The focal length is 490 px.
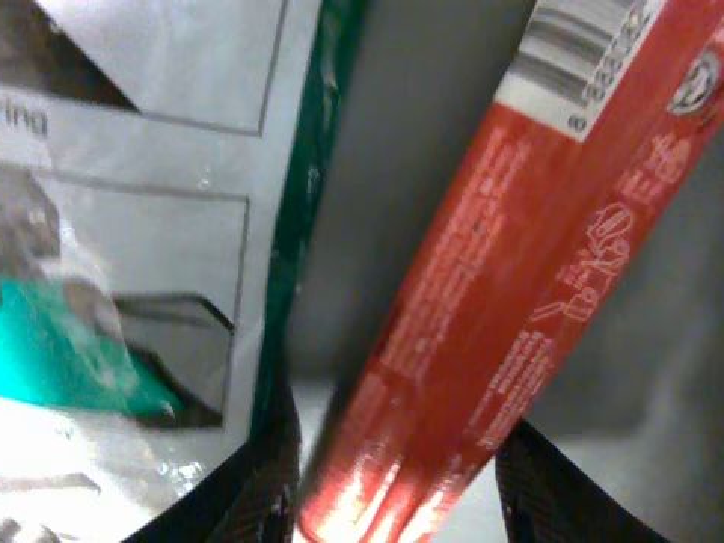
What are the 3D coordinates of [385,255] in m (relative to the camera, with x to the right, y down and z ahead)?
(0.004, -0.003, 0.082)

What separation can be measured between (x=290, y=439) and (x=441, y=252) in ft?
0.154

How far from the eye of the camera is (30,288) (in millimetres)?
74

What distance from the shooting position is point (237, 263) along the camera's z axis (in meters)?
0.076

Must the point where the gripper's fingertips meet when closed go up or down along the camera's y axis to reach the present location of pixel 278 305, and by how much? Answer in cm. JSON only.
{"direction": "up", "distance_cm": 2.8}

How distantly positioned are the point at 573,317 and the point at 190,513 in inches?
2.28

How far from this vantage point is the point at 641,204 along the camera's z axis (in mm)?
63

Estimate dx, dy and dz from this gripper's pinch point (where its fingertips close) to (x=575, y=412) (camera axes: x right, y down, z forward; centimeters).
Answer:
(4.2, -0.3, 0.9)

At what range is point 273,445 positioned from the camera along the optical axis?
8.6 centimetres

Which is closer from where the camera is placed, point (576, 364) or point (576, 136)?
point (576, 136)

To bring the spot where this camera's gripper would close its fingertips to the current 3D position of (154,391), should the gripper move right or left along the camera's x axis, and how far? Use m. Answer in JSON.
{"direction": "left", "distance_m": 0.039}

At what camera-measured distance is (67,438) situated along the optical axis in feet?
0.282

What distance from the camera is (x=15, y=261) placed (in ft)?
0.238

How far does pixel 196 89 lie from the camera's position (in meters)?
0.064

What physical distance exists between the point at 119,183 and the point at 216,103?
0.70 inches

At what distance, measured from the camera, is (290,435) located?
0.302 feet

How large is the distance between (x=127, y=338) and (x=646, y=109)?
0.081 metres

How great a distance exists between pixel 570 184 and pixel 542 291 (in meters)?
0.016

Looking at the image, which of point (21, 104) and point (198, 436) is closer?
point (21, 104)

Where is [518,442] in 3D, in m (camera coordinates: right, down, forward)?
(0.027, 0.029, 0.081)

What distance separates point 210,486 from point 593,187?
0.214 feet

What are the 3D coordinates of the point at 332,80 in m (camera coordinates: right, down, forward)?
(-0.004, -0.027, 0.070)

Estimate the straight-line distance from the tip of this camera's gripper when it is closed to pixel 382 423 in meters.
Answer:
0.019

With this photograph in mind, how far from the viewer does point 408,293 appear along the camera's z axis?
7.4 cm
